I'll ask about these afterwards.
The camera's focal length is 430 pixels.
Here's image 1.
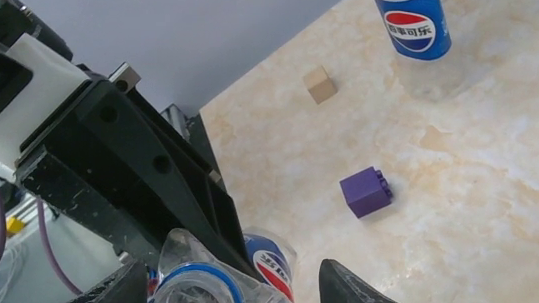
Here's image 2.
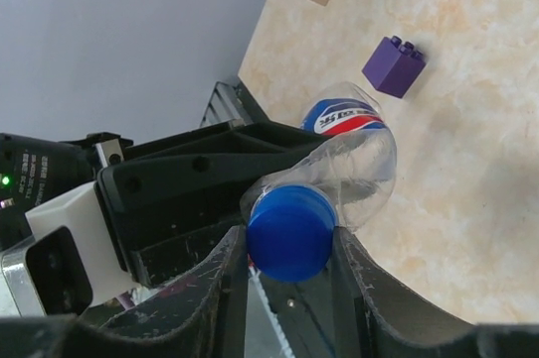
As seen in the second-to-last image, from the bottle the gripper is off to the left.
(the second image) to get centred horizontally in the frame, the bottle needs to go left.
